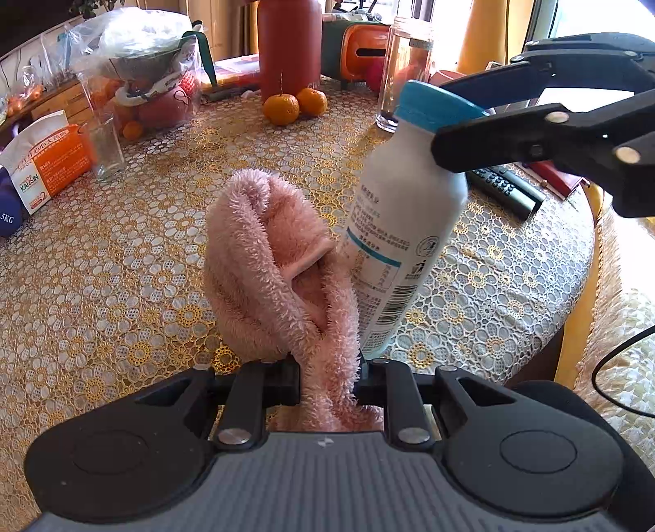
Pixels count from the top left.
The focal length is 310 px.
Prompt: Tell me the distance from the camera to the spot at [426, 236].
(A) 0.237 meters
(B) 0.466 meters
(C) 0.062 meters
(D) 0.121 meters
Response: D

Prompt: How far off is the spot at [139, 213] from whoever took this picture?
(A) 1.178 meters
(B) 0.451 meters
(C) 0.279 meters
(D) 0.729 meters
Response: C

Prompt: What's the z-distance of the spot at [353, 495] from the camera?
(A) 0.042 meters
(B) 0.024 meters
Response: A

